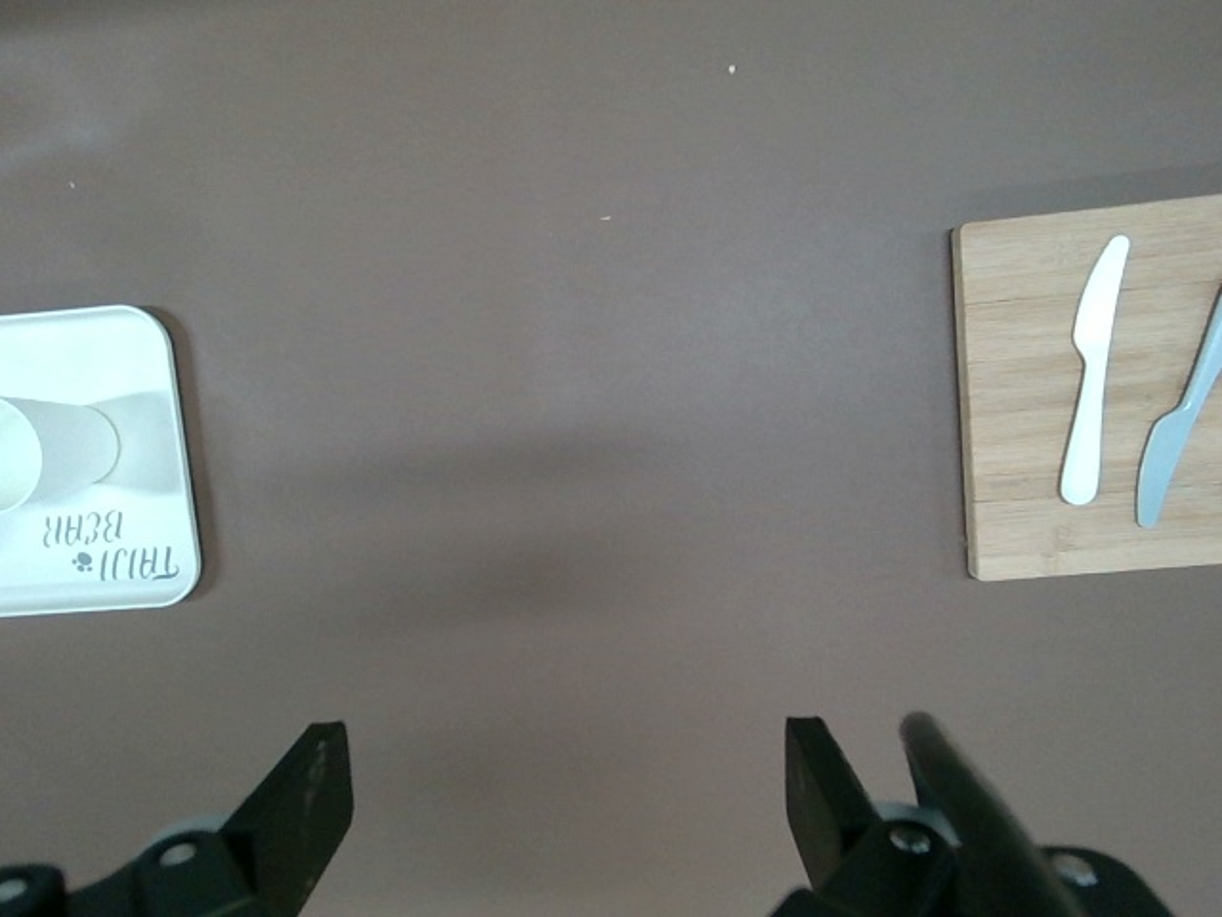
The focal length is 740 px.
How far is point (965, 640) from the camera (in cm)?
51.4
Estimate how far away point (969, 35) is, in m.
0.473
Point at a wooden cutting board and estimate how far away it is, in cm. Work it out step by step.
Pixel: (1020, 268)
Edges: (1086, 211), (1102, 570)
Size in pixels = √((1102 - 1086)² + (570 - 211)²) = 359 px
Real size ≈ 23.5 cm
Distance from the camera = focal length · real size / size in pixels = 740 · 23.5 / 359 = 48.4 cm
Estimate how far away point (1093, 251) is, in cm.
46.8
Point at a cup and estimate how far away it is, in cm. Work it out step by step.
Pixel: (58, 447)
Edges: (59, 404), (59, 495)
Size in pixels = 495 - 404 = 91 px
Real size ≈ 6.2 cm
Distance from the camera = focal length · real size / size in pixels = 740 · 6.2 / 91 = 50.4 cm
